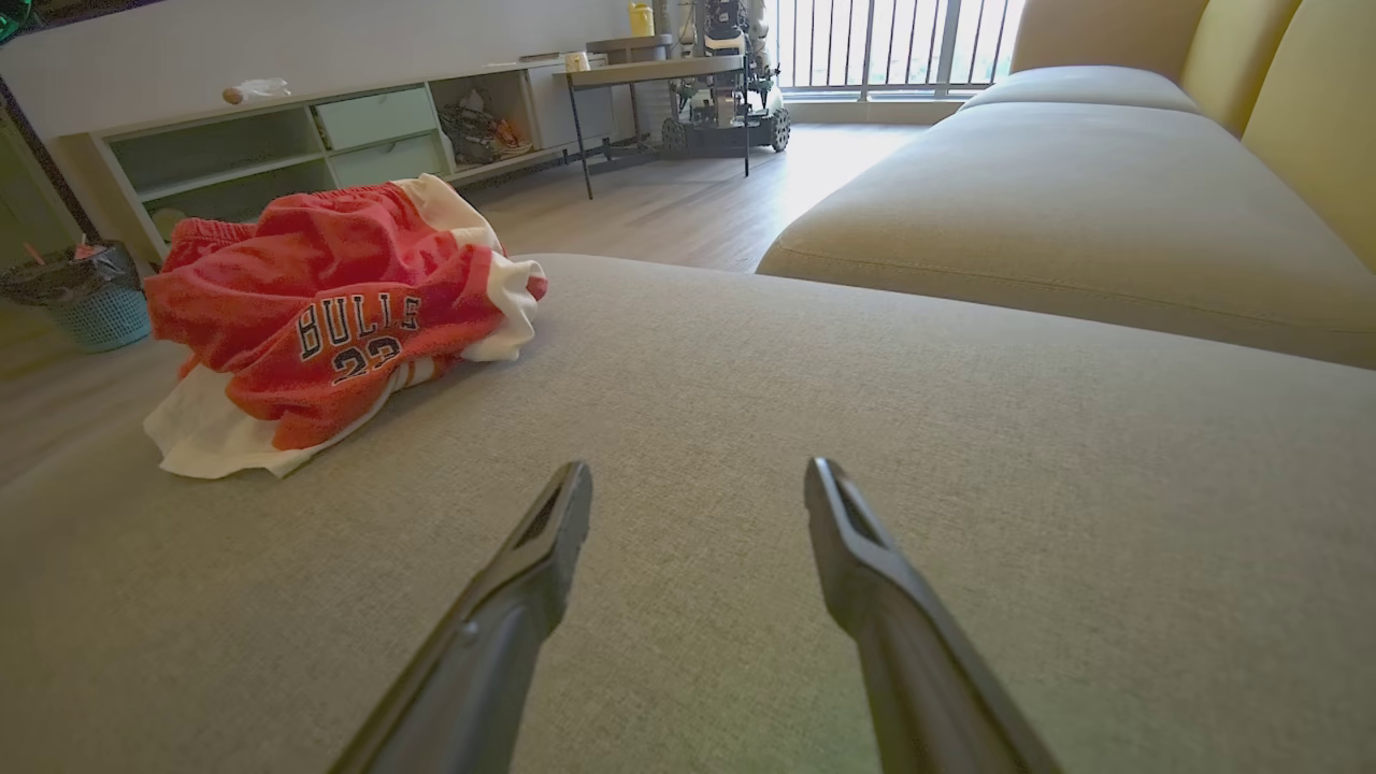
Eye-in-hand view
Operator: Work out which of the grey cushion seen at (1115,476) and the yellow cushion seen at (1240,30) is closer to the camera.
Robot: Of the grey cushion seen at (1115,476) and the yellow cushion seen at (1240,30), the one in front from the camera's view is the grey cushion.
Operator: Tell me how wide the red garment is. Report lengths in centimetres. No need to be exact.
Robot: For the red garment, the width is 18 centimetres.
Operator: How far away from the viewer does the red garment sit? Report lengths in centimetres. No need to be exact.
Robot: The camera is separated from the red garment by 27 centimetres.
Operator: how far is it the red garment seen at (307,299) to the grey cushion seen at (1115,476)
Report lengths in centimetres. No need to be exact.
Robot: The distance separating the red garment seen at (307,299) and the grey cushion seen at (1115,476) is roughly 37 centimetres.
